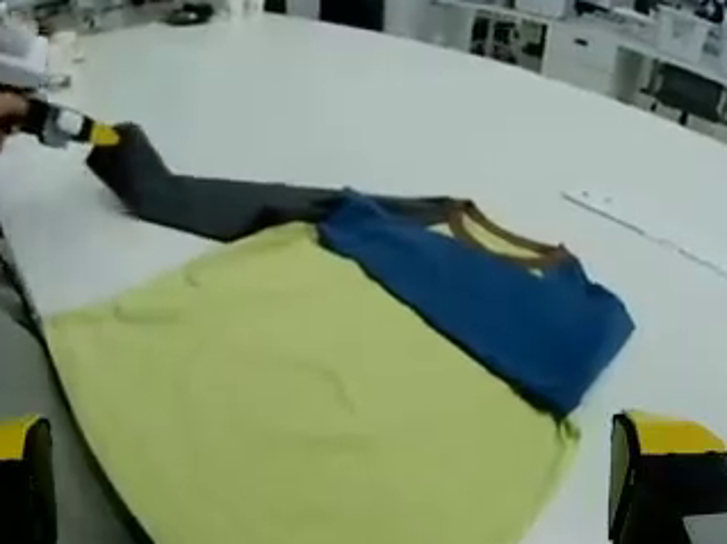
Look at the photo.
**Question:** Range to point (409, 89) in centimetres? A rough figure will do. Tell me briefly.
**Answer:** The range from the camera to point (409, 89) is 90 cm.

**Question:** Pick the nearer of the dark grey sleeve at (192, 199) and the garment at (317, 440). Use a full sentence.
**Answer:** In the depth comparison of the dark grey sleeve at (192, 199) and the garment at (317, 440), the closer one is the garment.

**Question:** Depth comparison between point (541, 160) and point (194, 374): which is farther? Use a full sentence.
**Answer:** Of point (541, 160) and point (194, 374), the one farther from the camera is point (541, 160).

**Question:** Point (390, 385) is how far from the camera in centimetres? A rough figure will do. Tell me briefly.
**Answer:** Point (390, 385) lies at roughly 34 cm from the camera.

**Question:** distance camera point (176, 488)
Use centimetres. A rough figure will do. Use a full sentence.
**Answer:** From the look of it, point (176, 488) is 26 cm from the camera.

**Question:** How far does the camera sit from point (456, 474) in centimetres? A rough figure will do. Tell me briefly.
**Answer:** The camera's distance to point (456, 474) comes out to 29 cm.

**Question:** The dark grey sleeve at (192, 199) is how far from point (317, 463) in centimetres? A rough figure will do. Use a full sentence.
**Answer:** The distance of point (317, 463) from the dark grey sleeve at (192, 199) is about 36 cm.

**Question:** Give the 3D distance separating the garment at (317, 440) and point (541, 160). Use centimetres. A rough figure will do. Use a full sentence.
**Answer:** Going straight from the garment at (317, 440) to point (541, 160) covers 55 cm.

